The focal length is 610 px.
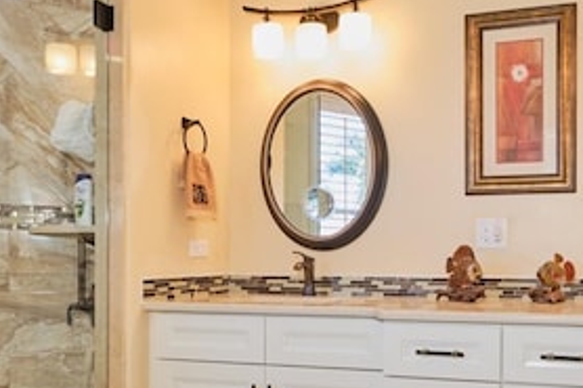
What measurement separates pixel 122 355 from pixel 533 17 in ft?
7.07

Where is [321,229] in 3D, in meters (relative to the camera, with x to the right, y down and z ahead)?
(0.16, 0.17, 2.88)

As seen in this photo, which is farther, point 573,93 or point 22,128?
point 22,128

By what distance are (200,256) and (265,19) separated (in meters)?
1.18

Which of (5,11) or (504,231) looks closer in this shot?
(504,231)

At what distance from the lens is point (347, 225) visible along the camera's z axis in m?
2.81

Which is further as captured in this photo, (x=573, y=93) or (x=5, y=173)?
(x=5, y=173)

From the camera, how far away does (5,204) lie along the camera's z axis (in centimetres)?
286

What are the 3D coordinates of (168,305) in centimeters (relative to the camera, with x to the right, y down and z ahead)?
(-46, 44, 252)

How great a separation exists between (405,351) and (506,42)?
1.41 m

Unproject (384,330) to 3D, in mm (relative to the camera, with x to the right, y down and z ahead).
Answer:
(326, 476, 2072)

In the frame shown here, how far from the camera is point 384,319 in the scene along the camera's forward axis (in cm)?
208

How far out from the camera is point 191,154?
289 centimetres

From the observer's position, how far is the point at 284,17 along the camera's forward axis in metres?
3.11

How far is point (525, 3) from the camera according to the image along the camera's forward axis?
2.55 metres

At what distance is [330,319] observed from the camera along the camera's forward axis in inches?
87.8

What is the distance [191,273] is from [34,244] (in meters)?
0.62

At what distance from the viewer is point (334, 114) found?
292 cm

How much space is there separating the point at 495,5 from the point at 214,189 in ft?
4.92

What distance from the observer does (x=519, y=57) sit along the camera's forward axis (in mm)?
2529

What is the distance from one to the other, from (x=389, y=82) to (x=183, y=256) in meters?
1.20
